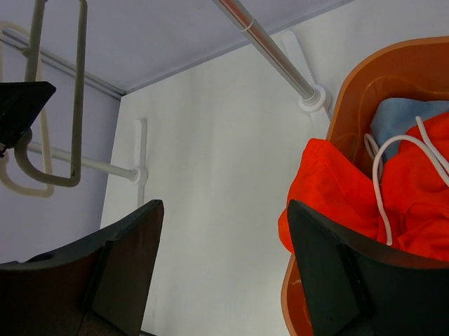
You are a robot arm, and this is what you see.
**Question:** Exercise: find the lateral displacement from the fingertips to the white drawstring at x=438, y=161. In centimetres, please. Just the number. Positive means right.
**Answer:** 22.9

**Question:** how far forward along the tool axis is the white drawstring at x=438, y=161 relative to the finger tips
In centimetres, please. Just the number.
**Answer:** 11.4

